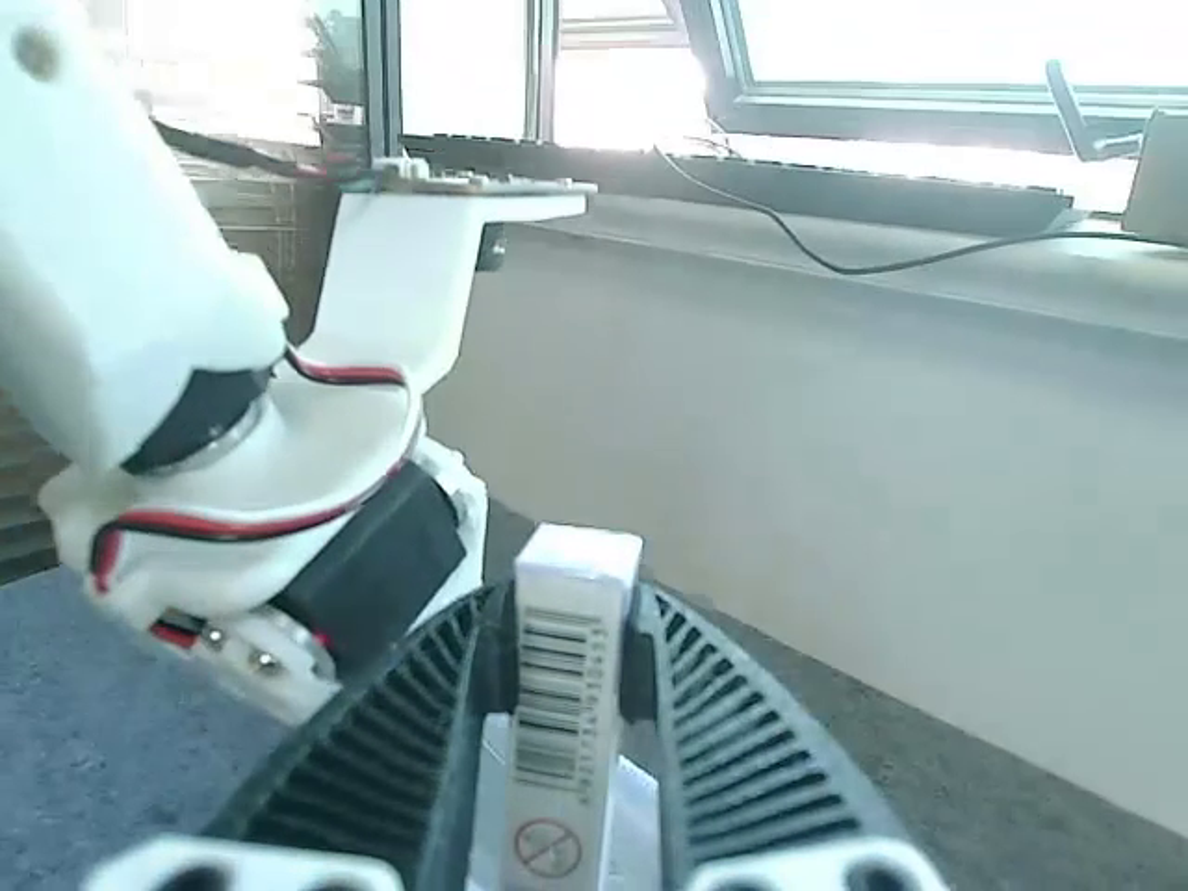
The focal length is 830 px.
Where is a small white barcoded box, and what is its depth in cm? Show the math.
Location: (576, 574)
Edge pixels: (517, 706), (619, 716)
Apparent size = √((619 - 517)² + (716 - 706)²) = 102 px
Physical size ≈ 1.5 cm
Depth = focal length × physical size / apparent size = 830 × 1.5 / 102 = 12.2 cm
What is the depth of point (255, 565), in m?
0.121
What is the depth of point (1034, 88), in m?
0.695
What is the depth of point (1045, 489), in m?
0.419
